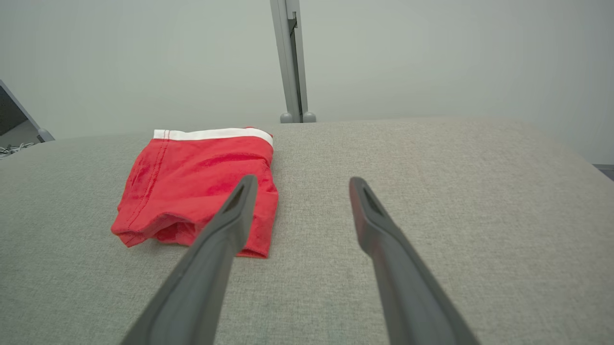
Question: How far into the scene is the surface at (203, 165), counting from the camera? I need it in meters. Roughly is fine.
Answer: 0.25 m

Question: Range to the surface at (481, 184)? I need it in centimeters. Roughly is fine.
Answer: 25 cm

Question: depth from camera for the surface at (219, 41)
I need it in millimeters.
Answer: 593 mm

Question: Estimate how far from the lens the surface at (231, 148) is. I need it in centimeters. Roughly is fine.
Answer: 26 cm

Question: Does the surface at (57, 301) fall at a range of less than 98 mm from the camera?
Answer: no

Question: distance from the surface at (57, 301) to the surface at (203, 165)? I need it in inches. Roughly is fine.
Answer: 7 in

